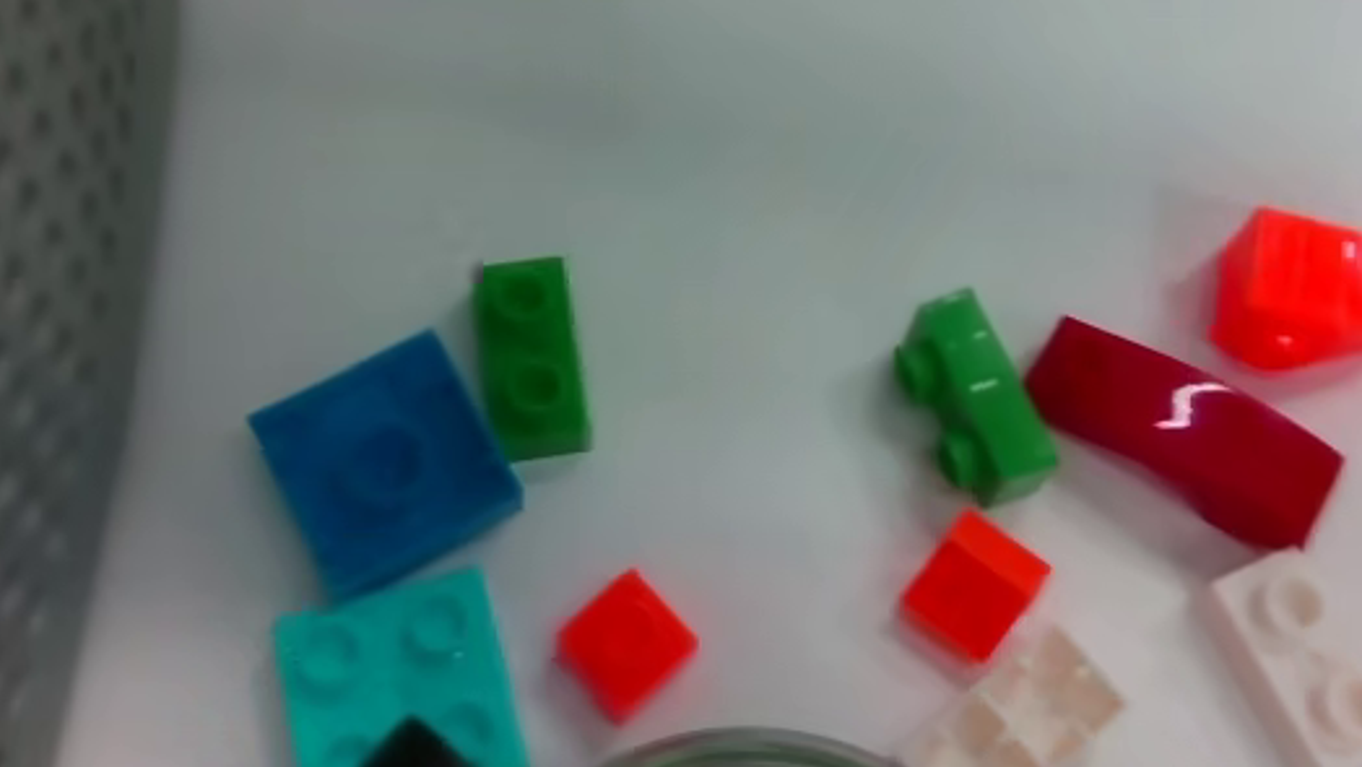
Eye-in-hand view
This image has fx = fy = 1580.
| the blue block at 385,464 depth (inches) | 9.4 |
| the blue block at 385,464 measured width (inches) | 1.2 |
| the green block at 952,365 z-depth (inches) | 9.7 |
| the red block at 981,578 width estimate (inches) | 0.6 |
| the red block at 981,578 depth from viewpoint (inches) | 9.2 |
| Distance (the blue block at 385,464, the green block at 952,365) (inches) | 3.5 |
